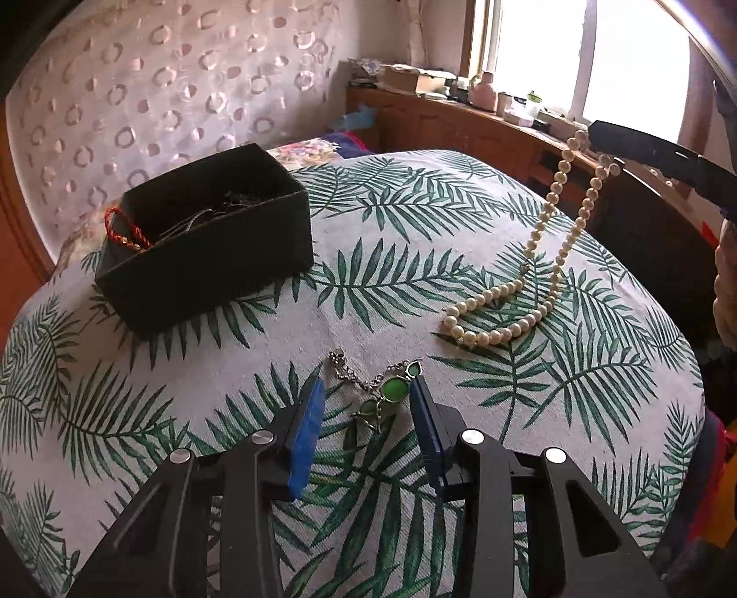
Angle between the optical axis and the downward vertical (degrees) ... 42°
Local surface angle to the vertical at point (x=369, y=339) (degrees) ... 90°
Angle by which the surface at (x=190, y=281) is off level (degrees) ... 89°
